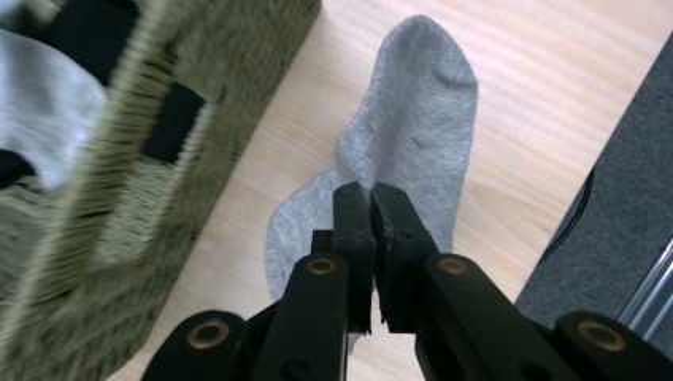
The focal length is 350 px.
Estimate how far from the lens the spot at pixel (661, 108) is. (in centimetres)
It's 83.0 centimetres away.
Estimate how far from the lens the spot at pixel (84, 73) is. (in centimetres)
It's 17.6 centimetres away.
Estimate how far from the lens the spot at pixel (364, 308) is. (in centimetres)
It's 8.1 centimetres away.
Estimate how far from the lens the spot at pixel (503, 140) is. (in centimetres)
It's 20.6 centimetres away.
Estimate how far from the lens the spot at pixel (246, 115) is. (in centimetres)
It's 18.6 centimetres away.
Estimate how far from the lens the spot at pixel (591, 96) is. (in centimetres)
It's 20.3 centimetres away.
